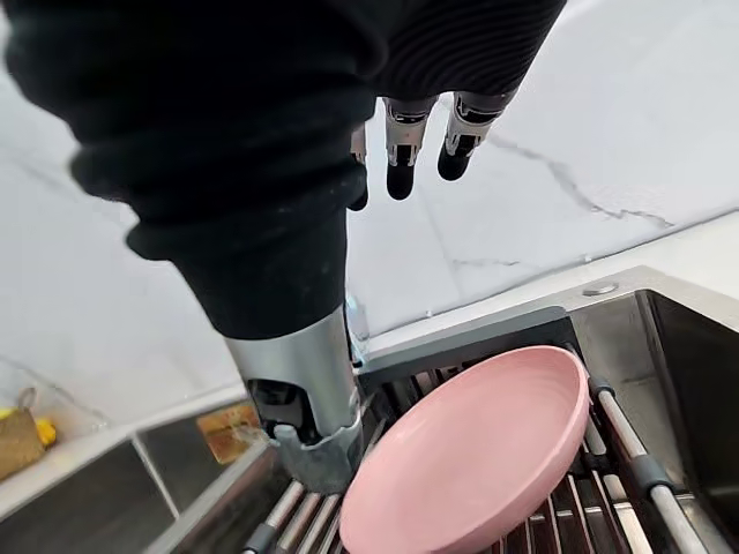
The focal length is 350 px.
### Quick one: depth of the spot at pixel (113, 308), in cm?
About 67.5 cm.

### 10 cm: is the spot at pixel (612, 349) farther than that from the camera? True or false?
True.

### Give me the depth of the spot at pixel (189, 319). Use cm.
63.0 cm.

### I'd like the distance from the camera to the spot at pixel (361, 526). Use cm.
Approximately 25.1 cm.

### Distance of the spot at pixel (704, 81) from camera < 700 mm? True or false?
True.

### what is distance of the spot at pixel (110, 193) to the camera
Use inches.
That's 2.2 in.

